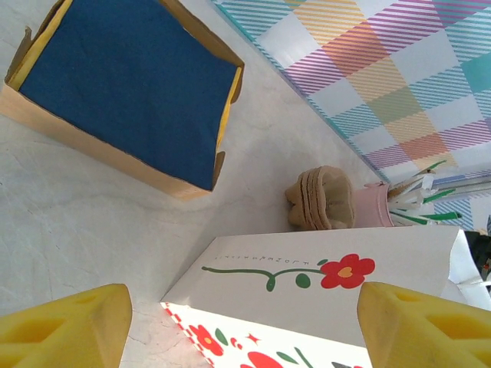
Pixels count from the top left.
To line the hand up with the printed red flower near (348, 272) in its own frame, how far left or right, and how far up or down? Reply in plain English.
Aligning the claw with the printed red flower near (348, 272) in the gripper's own frame takes 3.0 in to the right and 3.1 in down.
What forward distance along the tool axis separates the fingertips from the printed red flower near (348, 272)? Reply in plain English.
I'd say 3.8 in.
